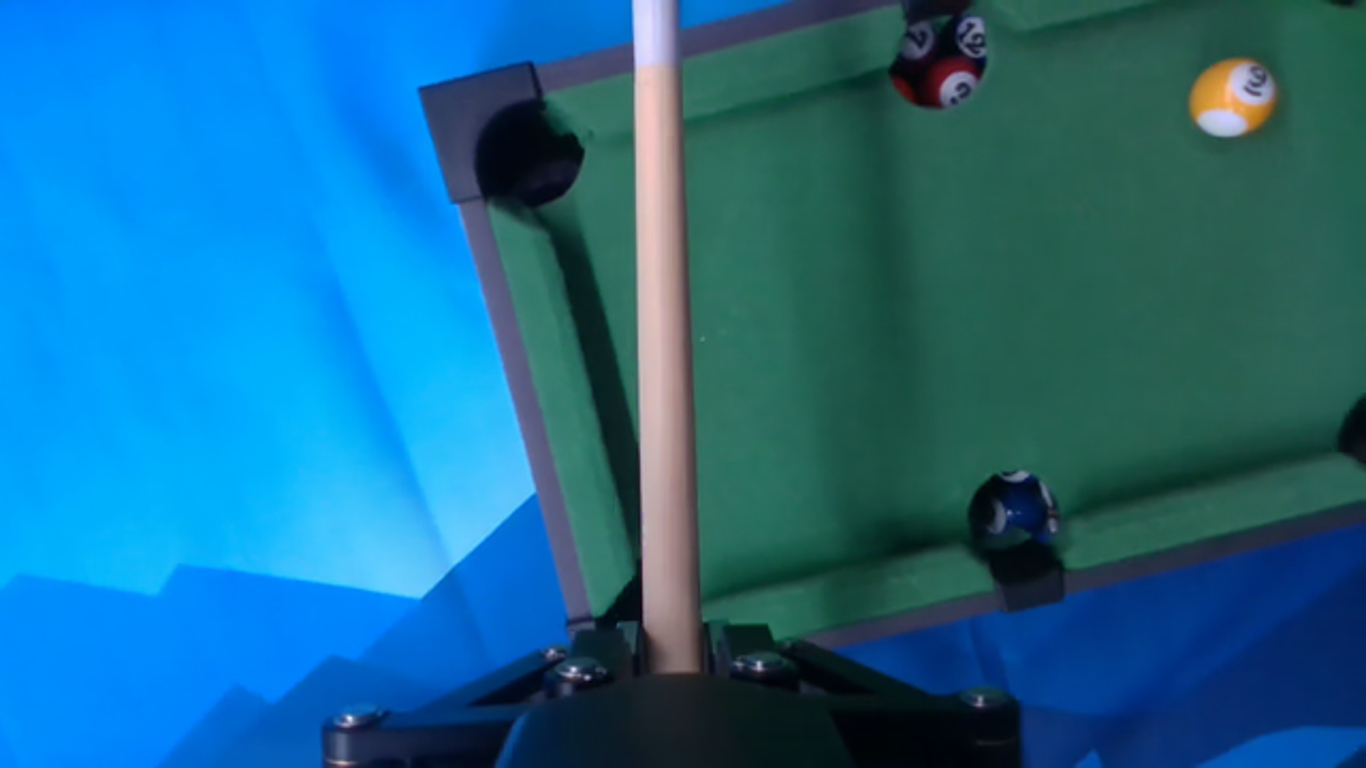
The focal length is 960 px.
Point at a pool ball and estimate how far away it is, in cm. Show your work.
Position in the image: (1234, 86)
Opposite edges: (1225, 60), (1240, 136)
Size in the image = sqrt((1240 - 1225)**2 + (136 - 60)**2) = 77 px
Real size ~ 2.6 cm
Depth = focal length * real size / size in the image = 960 * 2.6 / 77 = 32.4 cm
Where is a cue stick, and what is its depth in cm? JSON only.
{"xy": [671, 574], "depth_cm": 16.6}
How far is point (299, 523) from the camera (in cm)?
42.1
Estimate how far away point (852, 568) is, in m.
0.371
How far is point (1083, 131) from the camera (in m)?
0.345
